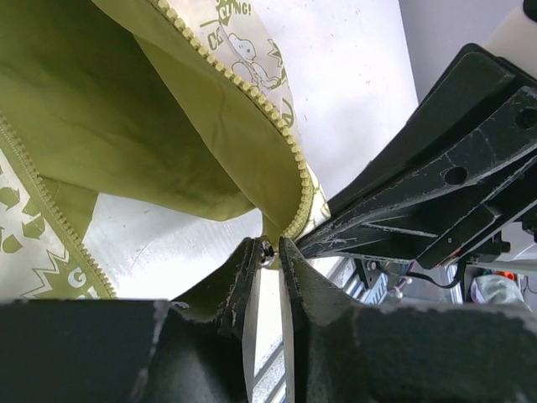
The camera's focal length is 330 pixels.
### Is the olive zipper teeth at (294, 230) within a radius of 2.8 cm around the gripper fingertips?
yep

